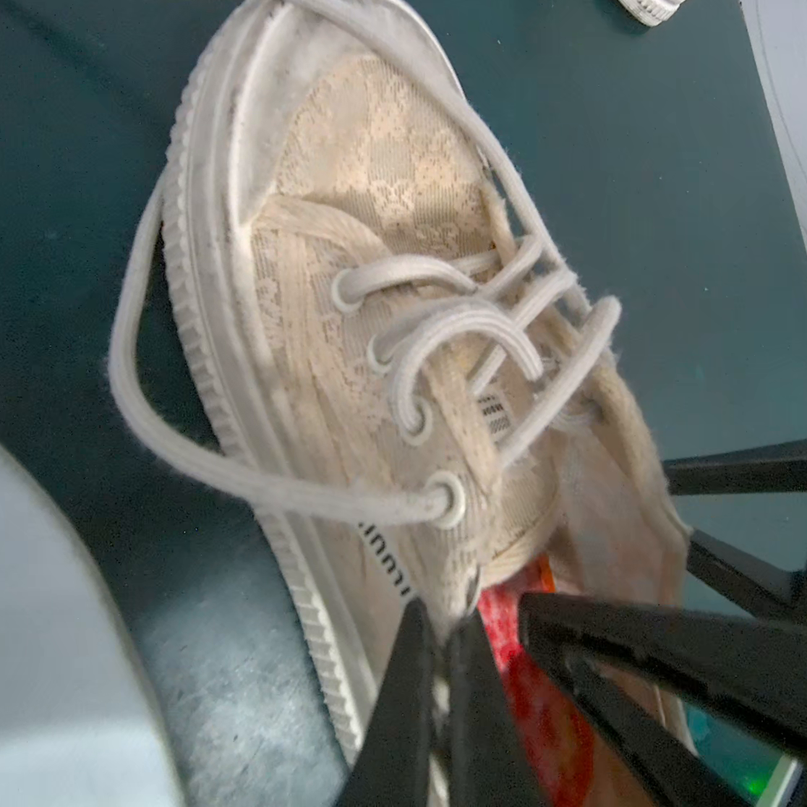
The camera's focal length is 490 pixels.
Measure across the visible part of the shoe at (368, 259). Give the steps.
True size ≈ 11.8 cm
Endpoints: (125, 418), (512, 165)
Apparent size = √((512 − 125)² + (418 − 165)²) = 462 px
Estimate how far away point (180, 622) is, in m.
0.127
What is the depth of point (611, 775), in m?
0.123
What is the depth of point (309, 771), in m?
0.140
